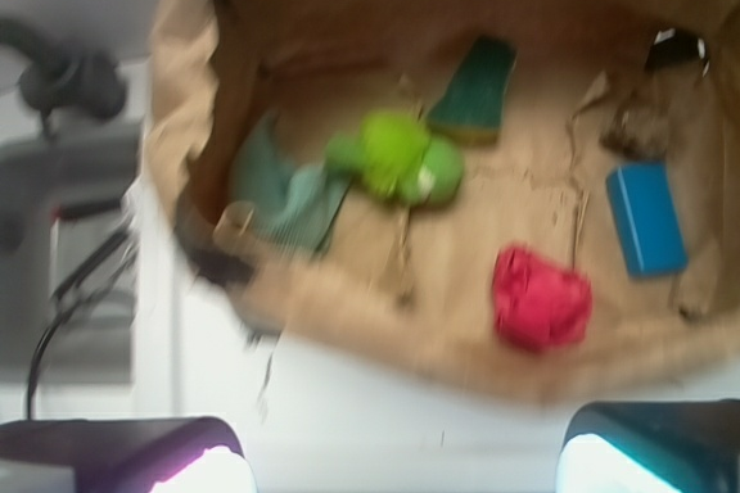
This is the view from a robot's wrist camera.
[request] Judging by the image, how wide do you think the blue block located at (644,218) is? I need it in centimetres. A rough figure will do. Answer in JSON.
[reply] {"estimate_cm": 3}
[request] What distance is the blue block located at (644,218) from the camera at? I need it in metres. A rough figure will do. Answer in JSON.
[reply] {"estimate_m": 0.23}
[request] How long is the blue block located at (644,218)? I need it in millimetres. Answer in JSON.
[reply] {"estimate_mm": 64}
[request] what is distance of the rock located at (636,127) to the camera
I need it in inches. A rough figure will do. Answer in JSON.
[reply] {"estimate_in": 9}
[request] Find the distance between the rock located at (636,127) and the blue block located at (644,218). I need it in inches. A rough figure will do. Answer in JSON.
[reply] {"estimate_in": 2}
